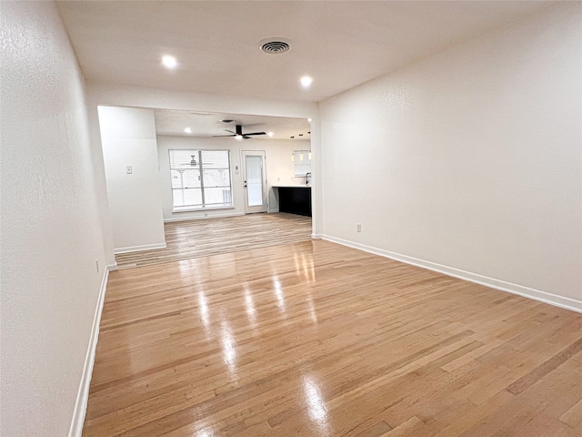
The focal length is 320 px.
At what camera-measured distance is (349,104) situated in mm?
4551

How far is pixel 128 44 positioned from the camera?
2.82 m

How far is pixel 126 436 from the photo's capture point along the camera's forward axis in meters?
1.40

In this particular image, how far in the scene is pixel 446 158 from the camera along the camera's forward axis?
11.0 feet

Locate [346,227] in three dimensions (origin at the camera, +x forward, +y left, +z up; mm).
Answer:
(4949, -871, -135)

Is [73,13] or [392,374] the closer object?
[392,374]

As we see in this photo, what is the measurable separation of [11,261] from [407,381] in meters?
1.81

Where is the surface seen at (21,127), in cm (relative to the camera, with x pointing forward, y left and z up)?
(112, 95, 32)

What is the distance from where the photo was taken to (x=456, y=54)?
312cm

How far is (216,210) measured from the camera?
358 inches

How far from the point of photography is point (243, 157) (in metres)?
9.28

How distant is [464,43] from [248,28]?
2.04 metres

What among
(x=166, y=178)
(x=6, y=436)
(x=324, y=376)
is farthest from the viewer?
(x=166, y=178)

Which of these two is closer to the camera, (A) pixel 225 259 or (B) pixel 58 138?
(B) pixel 58 138

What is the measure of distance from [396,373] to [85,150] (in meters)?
3.21

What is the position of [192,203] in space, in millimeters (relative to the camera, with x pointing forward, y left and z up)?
(8859, 2752, 419)

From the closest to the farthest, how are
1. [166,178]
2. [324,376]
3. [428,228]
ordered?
[324,376], [428,228], [166,178]

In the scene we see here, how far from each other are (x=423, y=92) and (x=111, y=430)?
3847mm

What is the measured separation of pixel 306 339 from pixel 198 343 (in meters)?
0.75

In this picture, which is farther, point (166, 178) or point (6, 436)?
point (166, 178)

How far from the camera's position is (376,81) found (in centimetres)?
405

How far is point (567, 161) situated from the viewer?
96.5 inches

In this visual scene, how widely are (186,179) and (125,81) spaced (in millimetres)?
4998
